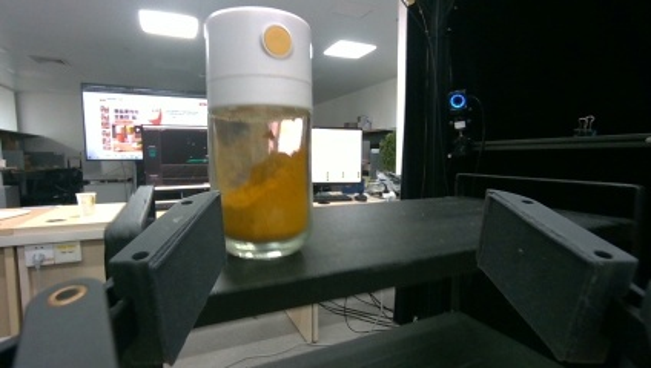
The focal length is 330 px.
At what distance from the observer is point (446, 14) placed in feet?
4.01

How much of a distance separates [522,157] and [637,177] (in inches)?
12.13

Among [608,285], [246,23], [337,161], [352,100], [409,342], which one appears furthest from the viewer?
[352,100]

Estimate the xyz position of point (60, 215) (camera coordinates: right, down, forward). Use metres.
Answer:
(-1.160, 0.134, 1.450)

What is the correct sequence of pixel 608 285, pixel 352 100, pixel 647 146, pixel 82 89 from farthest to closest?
pixel 352 100 > pixel 82 89 > pixel 647 146 > pixel 608 285

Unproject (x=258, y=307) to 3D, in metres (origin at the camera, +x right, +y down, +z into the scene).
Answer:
(-0.034, 0.062, 0.168)

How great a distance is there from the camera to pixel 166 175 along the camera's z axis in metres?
1.72

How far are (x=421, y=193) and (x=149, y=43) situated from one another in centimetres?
443.6

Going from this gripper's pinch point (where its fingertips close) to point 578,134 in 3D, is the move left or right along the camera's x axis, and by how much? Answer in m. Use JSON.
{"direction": "right", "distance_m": 0.694}

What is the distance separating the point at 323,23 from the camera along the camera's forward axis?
3638 mm

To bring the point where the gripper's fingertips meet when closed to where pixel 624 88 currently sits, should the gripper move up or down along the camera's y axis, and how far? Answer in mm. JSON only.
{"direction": "up", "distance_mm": 248}

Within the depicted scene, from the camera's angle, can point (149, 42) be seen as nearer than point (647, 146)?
No

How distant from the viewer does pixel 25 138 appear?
16.658 feet

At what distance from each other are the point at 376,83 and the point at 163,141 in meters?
4.19

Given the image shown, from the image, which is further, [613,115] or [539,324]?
[613,115]

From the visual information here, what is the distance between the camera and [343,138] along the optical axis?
2.01 meters

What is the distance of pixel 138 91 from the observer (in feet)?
14.56

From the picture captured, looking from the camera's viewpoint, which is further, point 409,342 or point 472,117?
point 472,117

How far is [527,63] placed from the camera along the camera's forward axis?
1.03 meters

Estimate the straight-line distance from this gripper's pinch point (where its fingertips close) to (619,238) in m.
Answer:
0.26

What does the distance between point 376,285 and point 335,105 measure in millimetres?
5995

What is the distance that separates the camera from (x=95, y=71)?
5152mm

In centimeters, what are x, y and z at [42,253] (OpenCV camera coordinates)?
(-102.2, 25.0, 119.5)

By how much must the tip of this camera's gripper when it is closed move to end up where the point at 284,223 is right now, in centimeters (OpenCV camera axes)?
(-3.5, 1.6, 9.4)

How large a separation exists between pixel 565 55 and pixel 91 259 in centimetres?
169.1

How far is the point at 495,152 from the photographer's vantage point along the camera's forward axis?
3.823ft

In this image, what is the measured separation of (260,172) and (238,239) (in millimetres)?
44
